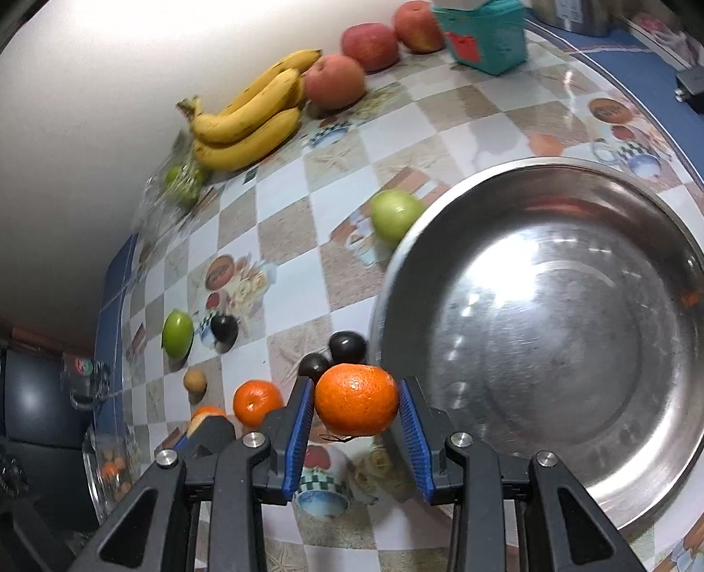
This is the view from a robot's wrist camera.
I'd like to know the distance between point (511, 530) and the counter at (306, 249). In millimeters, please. My estimate is 259 mm.
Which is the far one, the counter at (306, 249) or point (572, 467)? The counter at (306, 249) is further away.
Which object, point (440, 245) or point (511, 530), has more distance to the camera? Point (440, 245) sits farther back.
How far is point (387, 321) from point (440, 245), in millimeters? It comes to 59 mm.
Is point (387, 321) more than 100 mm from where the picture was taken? Yes.
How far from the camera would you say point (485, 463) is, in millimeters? About 60 mm.
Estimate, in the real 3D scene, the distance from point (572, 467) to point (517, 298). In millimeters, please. approx 115 mm
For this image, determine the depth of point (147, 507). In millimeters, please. The camera is 43 mm from point (147, 507).
